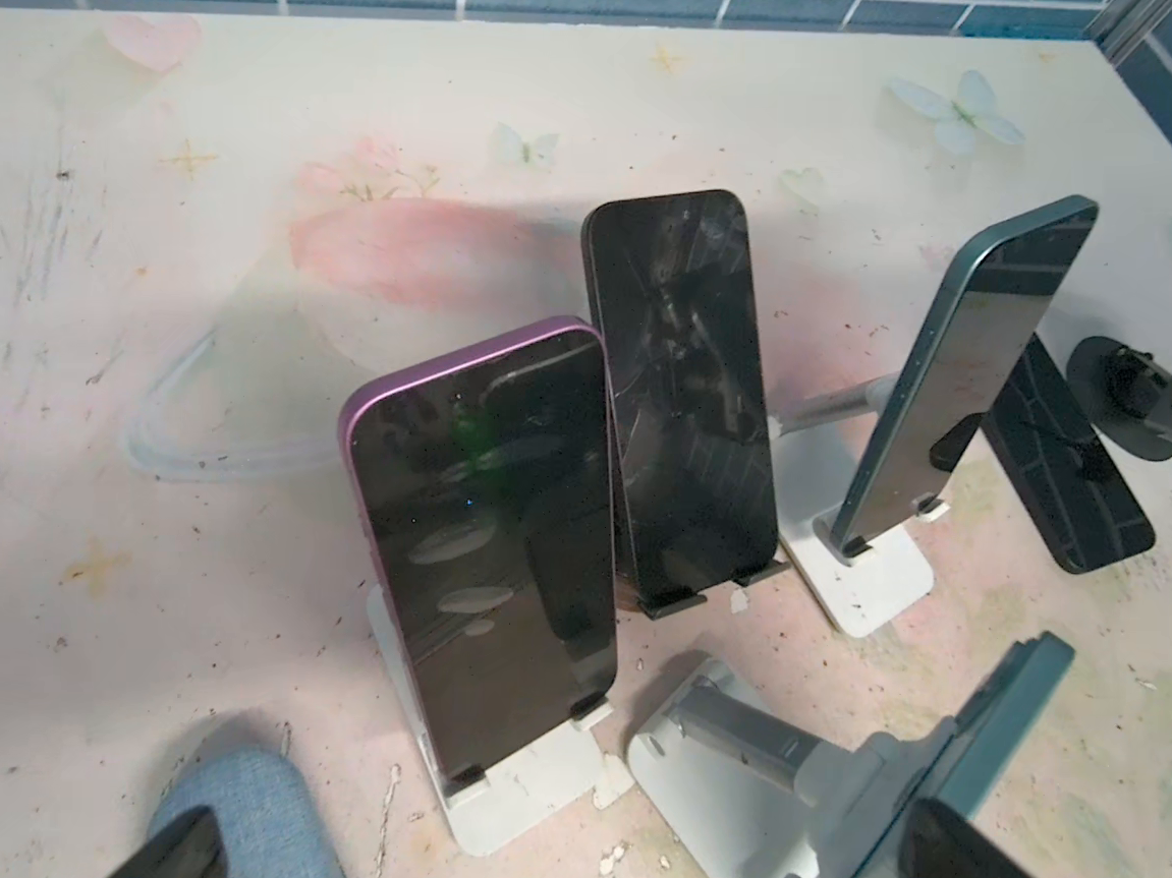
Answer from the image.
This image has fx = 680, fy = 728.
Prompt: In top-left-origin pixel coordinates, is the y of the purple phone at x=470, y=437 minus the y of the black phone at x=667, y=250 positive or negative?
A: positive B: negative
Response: A

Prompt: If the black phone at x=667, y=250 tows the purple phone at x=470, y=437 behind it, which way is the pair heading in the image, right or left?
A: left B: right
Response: B

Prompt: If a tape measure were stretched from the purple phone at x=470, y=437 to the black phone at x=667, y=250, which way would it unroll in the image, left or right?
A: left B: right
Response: B

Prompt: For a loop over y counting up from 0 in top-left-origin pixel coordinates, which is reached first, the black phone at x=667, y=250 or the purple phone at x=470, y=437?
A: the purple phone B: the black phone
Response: B

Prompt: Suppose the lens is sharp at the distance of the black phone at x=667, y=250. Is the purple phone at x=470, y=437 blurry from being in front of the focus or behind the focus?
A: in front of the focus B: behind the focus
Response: A

